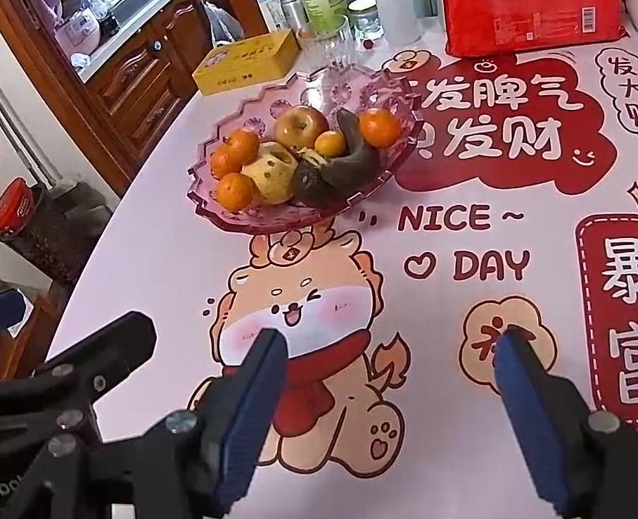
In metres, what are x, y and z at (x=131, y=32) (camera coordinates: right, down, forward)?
(-0.754, -0.830, 1.374)

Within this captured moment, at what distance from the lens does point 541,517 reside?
9.29 inches

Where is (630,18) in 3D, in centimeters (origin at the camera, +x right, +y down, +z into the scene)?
(51.2, -40.5, 49.8)

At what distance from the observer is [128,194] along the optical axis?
645 millimetres

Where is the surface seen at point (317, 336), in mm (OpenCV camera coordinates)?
(-2, 70, 388)

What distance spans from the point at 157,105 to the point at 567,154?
1570 mm

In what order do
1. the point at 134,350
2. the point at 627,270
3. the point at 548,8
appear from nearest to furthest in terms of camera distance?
the point at 134,350
the point at 627,270
the point at 548,8

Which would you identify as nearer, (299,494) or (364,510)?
(364,510)

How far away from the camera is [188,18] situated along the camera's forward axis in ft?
5.420

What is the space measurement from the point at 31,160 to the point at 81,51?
42.6 centimetres

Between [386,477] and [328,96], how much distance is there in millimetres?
445

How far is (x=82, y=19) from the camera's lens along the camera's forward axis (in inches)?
47.12

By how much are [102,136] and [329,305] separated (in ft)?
3.996

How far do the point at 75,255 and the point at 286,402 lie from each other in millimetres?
1367

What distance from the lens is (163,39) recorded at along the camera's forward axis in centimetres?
154.3

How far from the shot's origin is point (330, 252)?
17.21 inches

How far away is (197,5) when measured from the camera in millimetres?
1687

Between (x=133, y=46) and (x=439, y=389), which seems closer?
(x=439, y=389)

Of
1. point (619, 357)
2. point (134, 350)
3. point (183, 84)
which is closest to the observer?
point (134, 350)

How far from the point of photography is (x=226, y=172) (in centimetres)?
47.7

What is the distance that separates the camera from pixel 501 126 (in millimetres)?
456

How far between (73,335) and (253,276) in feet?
0.933
